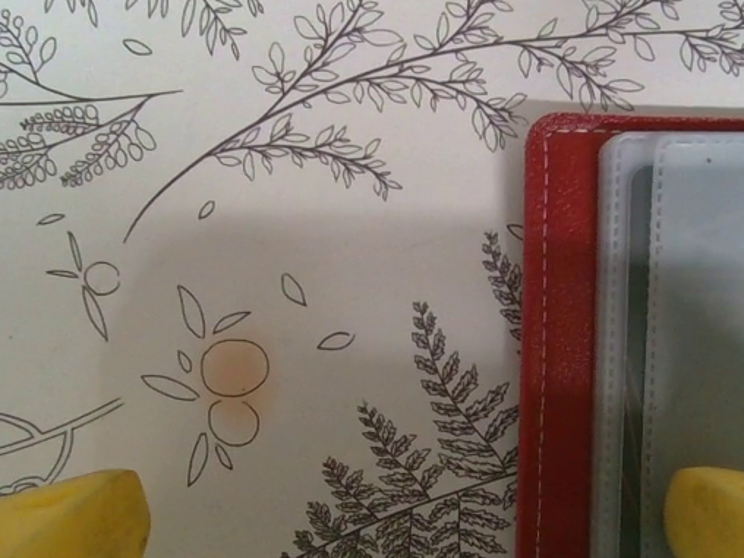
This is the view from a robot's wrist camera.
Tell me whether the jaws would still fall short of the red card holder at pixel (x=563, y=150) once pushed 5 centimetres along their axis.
no
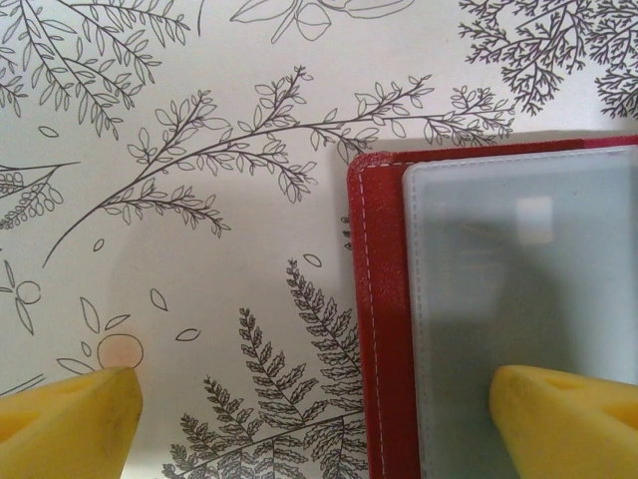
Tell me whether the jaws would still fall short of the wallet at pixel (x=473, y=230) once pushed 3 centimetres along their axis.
no
